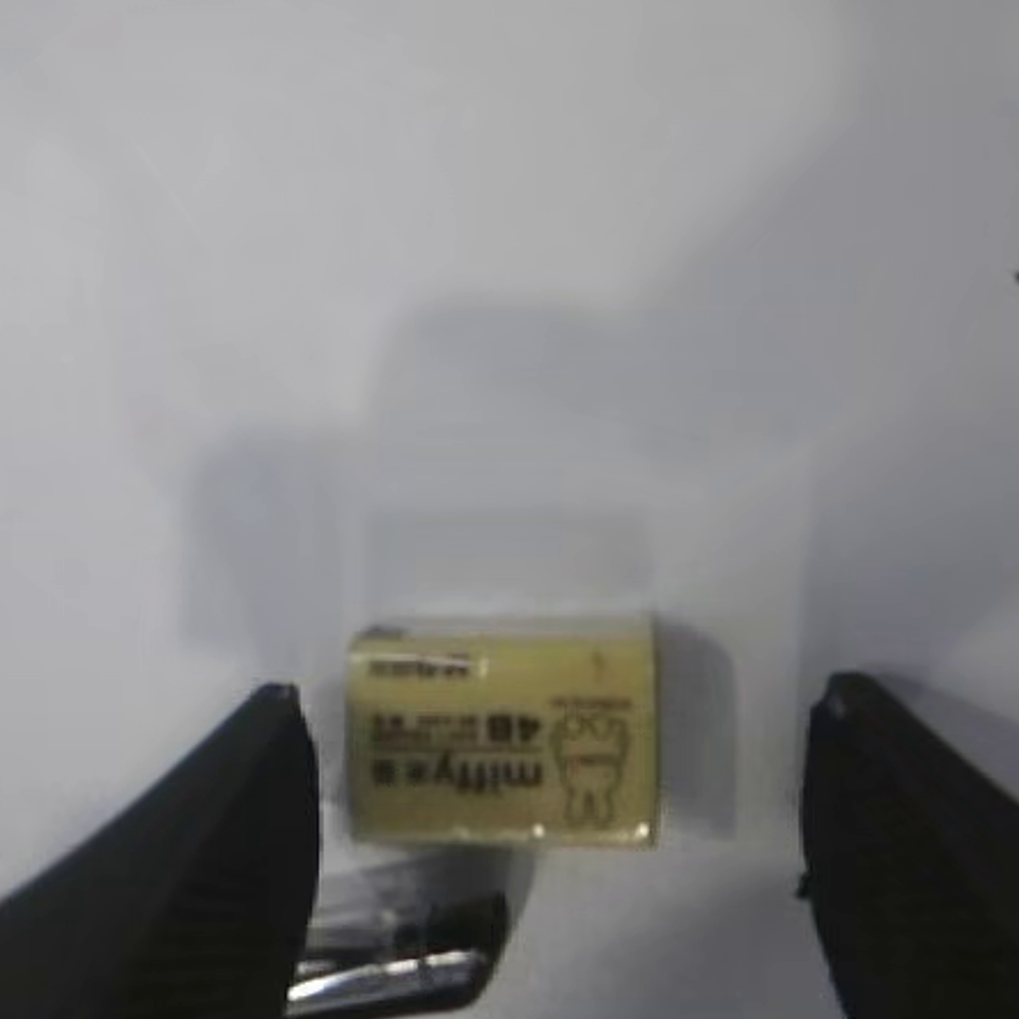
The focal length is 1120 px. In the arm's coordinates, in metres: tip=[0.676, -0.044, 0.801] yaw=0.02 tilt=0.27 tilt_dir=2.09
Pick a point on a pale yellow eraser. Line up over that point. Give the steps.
Pale yellow eraser: at (499, 733)
Where the gripper would land: (557, 713)
Offset right in the image ≈ -0.005 m
Offset up in the image ≈ 0.000 m
Image right, in the arm's axes = (cos(yaw), sin(yaw)) = (cos(0.02), sin(0.02)) = (1.000, 0.020)
Image up, in the arm's axes = (-sin(yaw), cos(yaw)) = (-0.020, 1.000)
Move = offset right × image right + offset up × image up = -0.005 × (1.000, 0.020) + 0.000 × (-0.020, 1.000) = (-0.005, 0.000) m
Target = tip + move = (0.676, -0.044) + (-0.005, 0.000) = (0.671, -0.044) m
Distance to move = √((-0.005)² + 0.000²) = 0.005 m
Lined up before the move (within 0.02 m)? 0.005 < 0.02, so yes
